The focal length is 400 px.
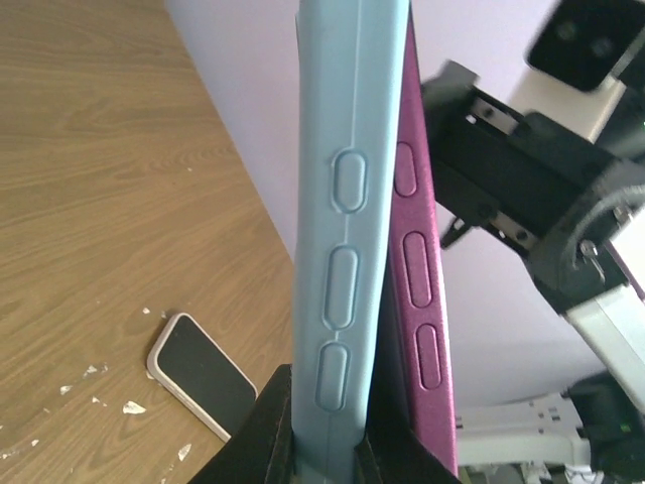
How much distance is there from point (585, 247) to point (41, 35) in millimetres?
496

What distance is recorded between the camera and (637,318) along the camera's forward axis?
32.6 centimetres

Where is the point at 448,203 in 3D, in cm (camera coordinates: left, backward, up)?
(-7.3, -22.5, 2.5)

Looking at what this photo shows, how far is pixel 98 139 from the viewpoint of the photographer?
1.335 ft

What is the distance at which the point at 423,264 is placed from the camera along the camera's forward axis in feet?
0.24

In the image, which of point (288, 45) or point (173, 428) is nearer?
point (173, 428)

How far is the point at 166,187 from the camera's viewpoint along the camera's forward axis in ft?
1.58

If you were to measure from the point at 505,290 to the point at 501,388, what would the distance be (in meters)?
0.21

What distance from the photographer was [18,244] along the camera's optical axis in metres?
0.30

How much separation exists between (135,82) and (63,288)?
0.30 metres

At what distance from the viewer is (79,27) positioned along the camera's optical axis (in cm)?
43.7

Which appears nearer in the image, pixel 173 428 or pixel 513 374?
pixel 173 428

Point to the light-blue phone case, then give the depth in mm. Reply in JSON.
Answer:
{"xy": [342, 201], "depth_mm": 53}

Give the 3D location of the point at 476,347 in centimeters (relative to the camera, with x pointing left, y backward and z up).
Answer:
(-30.3, -76.9, -19.8)

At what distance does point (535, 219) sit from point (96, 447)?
1.134 ft

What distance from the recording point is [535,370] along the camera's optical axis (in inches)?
29.97

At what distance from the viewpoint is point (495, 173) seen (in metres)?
0.22
